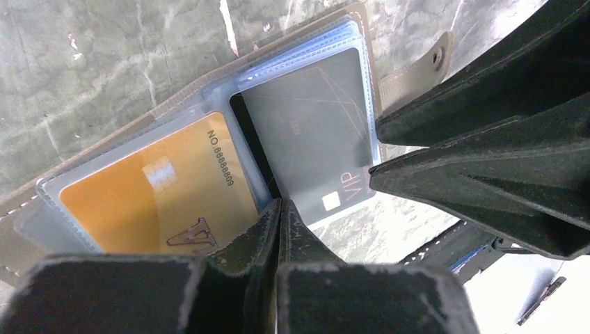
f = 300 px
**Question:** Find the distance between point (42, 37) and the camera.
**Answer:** around 8.4 centimetres

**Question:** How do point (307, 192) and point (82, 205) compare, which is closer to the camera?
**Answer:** point (82, 205)

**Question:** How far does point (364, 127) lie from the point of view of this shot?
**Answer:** around 14.5 centimetres

